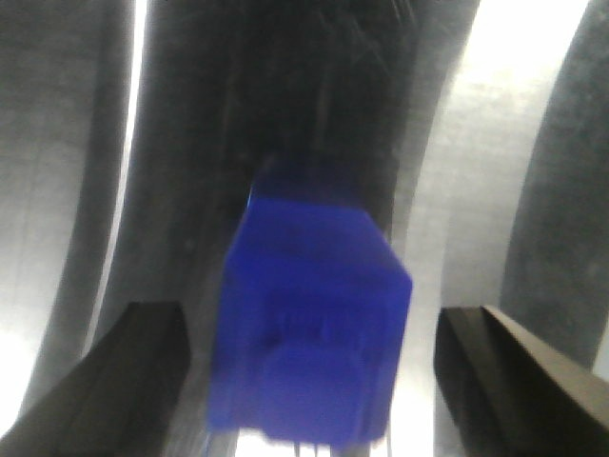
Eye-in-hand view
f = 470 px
How far are the surface at (34, 32) and the surface at (94, 107) from each other? Answer in a sentence. Answer: distance from the surface at (34, 32) to the surface at (94, 107) is roughly 3.1 cm
How far apart, point to point, are the surface at (13, 326) and the surface at (50, 347)? Reply in plain English. Answer: Straight-line distance, the surface at (13, 326) to the surface at (50, 347): 1.6 cm.
Is the surface at (13, 326) at less than 30 cm from the camera? Answer: Yes
Tell me the distance between the camera and the surface at (50, 347). Answer in a sentence. Answer: Seen from the camera, the surface at (50, 347) lies at a depth of 18.6 cm.
Report the depth value at the surface at (461, 106). Answer in a sentence. Answer: The z-distance from the camera to the surface at (461, 106) is 18.1 cm.
